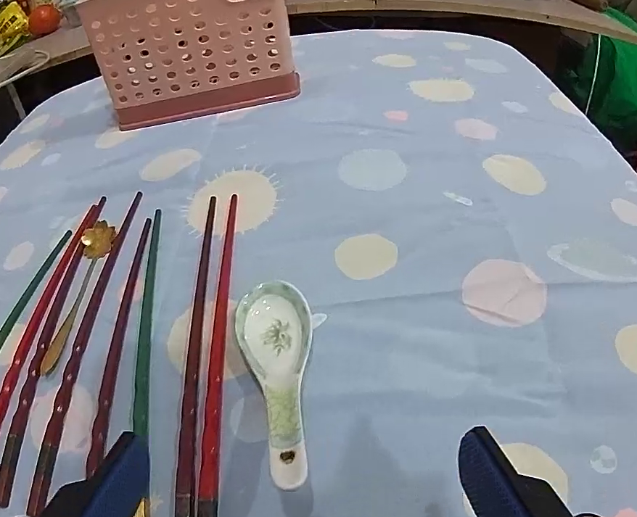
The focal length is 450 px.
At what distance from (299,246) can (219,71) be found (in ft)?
0.723

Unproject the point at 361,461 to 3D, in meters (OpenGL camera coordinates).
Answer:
(0.018, -0.083, -0.171)

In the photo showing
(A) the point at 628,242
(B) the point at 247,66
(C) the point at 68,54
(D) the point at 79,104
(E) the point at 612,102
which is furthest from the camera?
(E) the point at 612,102

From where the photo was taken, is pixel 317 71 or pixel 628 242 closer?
pixel 628 242

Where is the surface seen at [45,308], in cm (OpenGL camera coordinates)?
(-17.6, -2.7, -25.1)

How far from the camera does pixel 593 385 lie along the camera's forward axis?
0.181 meters

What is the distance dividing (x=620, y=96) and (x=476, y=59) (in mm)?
517

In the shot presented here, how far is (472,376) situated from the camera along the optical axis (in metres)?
0.193

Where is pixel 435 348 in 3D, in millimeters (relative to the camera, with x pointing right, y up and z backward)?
(56, -42, -206)

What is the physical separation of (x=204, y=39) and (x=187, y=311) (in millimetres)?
260

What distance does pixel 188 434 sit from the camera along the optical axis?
18.2 centimetres

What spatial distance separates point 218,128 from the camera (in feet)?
1.244

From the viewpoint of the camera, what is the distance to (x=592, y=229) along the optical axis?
25.5cm

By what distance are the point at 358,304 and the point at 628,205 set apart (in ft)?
0.732

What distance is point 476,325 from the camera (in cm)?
21.2

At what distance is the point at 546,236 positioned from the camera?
0.826 feet

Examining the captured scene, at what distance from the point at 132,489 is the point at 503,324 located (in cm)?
18.4

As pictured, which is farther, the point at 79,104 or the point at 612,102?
the point at 612,102

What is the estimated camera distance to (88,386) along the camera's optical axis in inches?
8.18

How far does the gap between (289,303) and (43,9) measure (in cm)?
97.2

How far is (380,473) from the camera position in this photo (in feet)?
0.547

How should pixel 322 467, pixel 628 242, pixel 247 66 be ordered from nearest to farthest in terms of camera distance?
pixel 322 467 → pixel 628 242 → pixel 247 66

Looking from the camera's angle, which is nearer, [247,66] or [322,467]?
[322,467]
